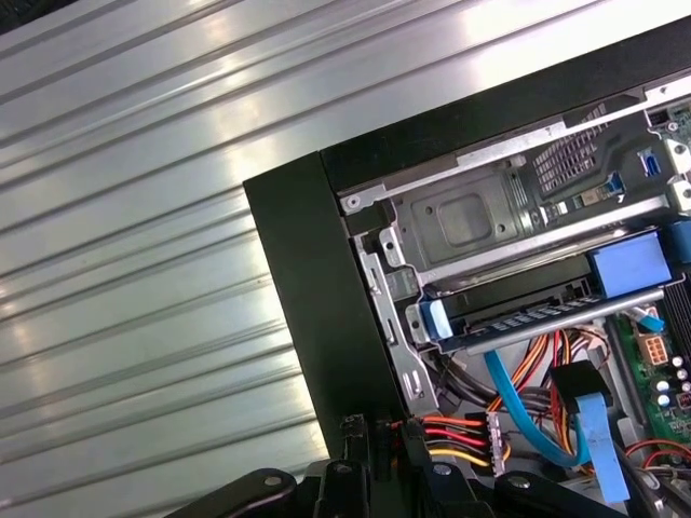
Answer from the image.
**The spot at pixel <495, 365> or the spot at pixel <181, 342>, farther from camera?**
the spot at pixel <181, 342>

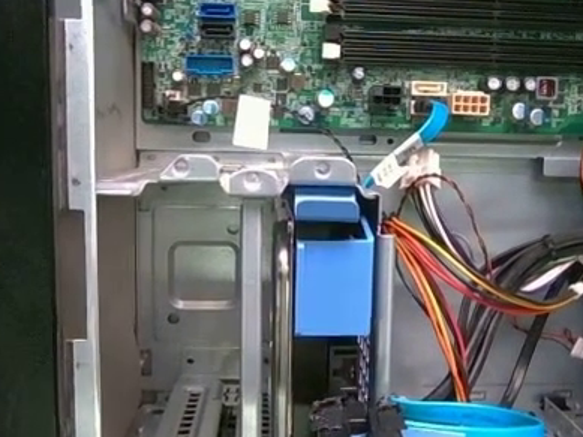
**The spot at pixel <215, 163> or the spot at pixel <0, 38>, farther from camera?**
the spot at pixel <215, 163>

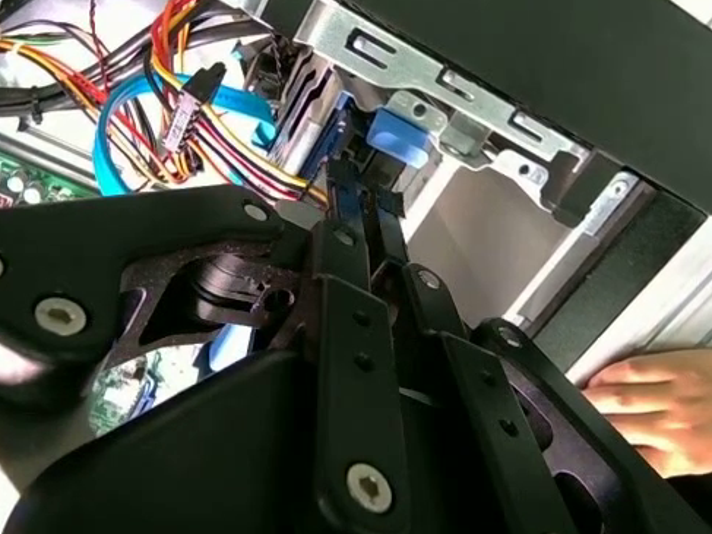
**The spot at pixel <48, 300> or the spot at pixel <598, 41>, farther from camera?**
the spot at pixel <598, 41>

